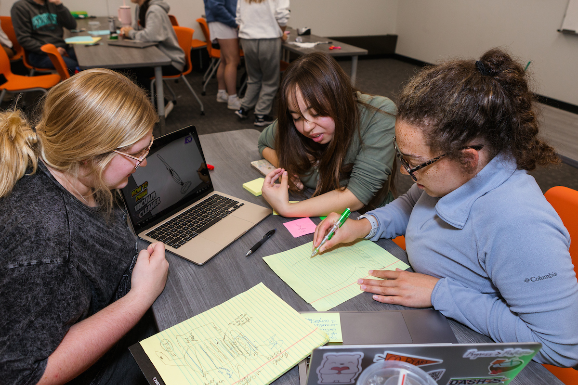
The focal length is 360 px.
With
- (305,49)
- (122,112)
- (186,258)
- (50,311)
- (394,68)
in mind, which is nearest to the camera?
(50,311)

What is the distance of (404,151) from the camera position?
0.84m

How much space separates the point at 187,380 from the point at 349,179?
87cm

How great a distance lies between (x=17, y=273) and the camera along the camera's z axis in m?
0.65

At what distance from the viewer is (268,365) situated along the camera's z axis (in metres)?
0.70

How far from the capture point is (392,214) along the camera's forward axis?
3.76 feet

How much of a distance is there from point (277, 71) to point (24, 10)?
2.72 m

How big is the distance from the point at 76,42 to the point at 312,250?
348 centimetres

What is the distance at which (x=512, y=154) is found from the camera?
2.55 ft

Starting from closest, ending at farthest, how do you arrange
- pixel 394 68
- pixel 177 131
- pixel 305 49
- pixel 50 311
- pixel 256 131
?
pixel 50 311
pixel 177 131
pixel 256 131
pixel 305 49
pixel 394 68

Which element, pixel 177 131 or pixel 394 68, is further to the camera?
pixel 394 68

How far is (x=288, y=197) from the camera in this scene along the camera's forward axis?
51.5 inches

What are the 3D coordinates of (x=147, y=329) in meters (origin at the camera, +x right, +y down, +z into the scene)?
(-0.44, 0.43, 1.12)

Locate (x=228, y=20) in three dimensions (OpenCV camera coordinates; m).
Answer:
(-0.66, -1.87, 3.95)

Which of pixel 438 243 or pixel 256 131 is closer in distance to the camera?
pixel 438 243

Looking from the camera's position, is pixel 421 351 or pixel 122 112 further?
pixel 122 112

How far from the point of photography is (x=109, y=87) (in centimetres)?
81

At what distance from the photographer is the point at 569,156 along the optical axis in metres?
1.64

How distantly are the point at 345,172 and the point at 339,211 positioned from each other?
8.5 inches

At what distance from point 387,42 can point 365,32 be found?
1.69 feet

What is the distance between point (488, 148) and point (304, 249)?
54 cm

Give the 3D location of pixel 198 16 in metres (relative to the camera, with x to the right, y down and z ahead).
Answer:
(-1.47, -2.87, 5.88)

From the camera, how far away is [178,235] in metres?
1.08
